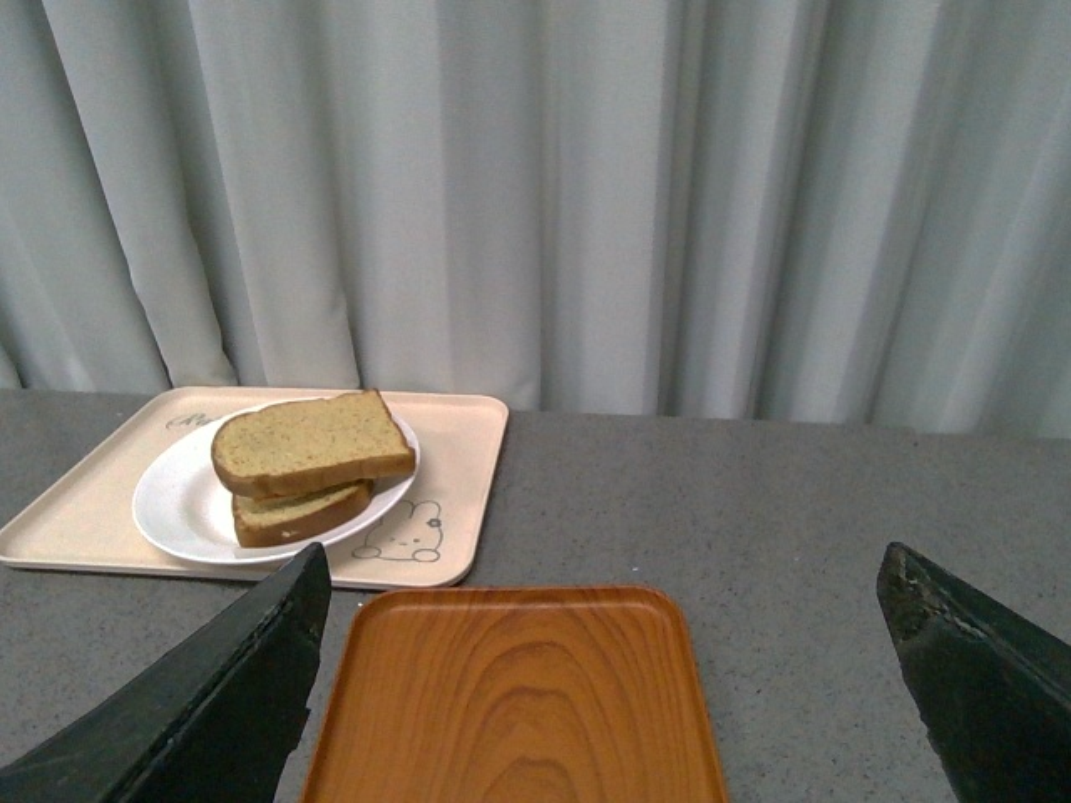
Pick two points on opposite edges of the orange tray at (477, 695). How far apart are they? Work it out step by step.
Physical size ≈ 21.9 cm
Edges: (332, 695), (702, 695)
Size in pixels = 702 - 332 = 370 px
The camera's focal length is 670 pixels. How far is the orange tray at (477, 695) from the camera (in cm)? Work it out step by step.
Distance = focal length · physical size / size in pixels = 670 · 21.9 / 370 = 39.7 cm
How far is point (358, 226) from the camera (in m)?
0.613
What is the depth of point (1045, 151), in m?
0.532
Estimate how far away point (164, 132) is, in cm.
57.1
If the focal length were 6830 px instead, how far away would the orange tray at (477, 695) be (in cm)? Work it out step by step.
Distance = focal length · physical size / size in pixels = 6830 · 21.9 / 370 = 404.3 cm
